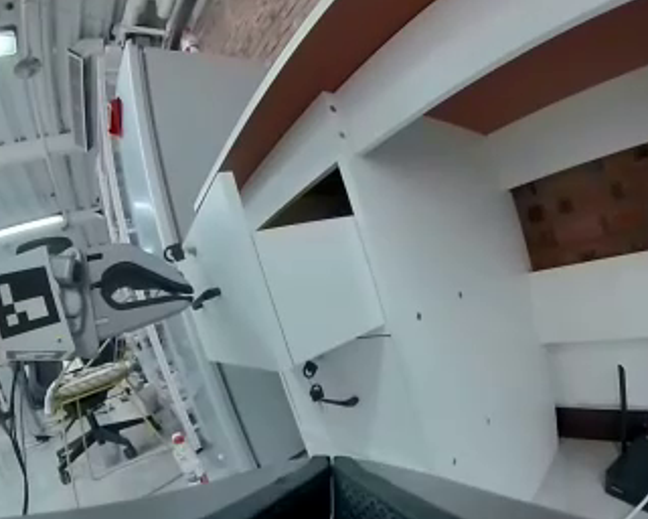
In the actual world, the spot at (142, 96) is how far from the drawer @ (316, 284)? Give it in cm. Just the number.

97.9

I'm trying to tell which is farther from the camera, the drawer @ (316, 284) or the spot at (217, 455).

spot at (217, 455)

Compare the depth of the spot at (142, 96) and the spot at (136, 323); which is closer to the camera?

spot at (136, 323)

Say whether the spot at (260, 130) is located less than 20 centimeters from the camera that shot this. (Y/N)

N.

Straight-line distance, the spot at (217, 455) to the spot at (136, 323)? Give it in cm. Just the number.

106.0

